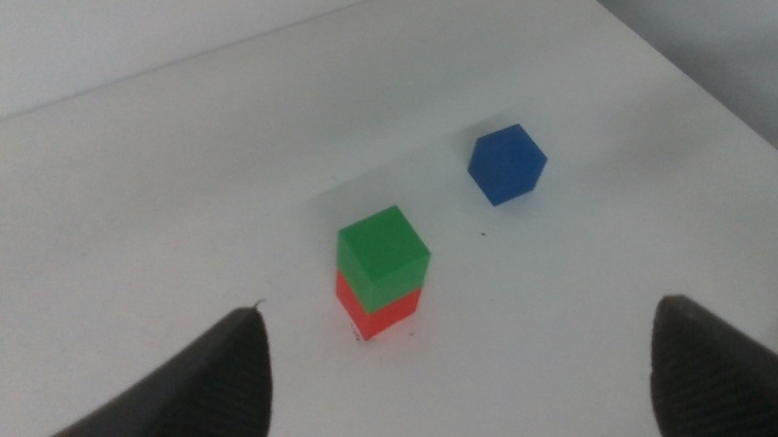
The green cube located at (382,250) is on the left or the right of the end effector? left
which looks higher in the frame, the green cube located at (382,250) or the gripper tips the green cube located at (382,250)
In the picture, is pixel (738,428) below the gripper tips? yes
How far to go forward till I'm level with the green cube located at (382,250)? around 302 mm
